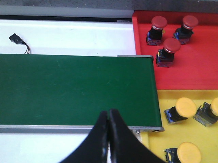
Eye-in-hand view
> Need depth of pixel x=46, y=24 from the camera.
494 mm from the camera.
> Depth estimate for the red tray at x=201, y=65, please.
It's 439 mm away.
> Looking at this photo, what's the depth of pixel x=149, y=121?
Roughly 300 mm from the viewpoint.
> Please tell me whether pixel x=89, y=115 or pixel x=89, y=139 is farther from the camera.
Pixel x=89, y=115 is the farther one.
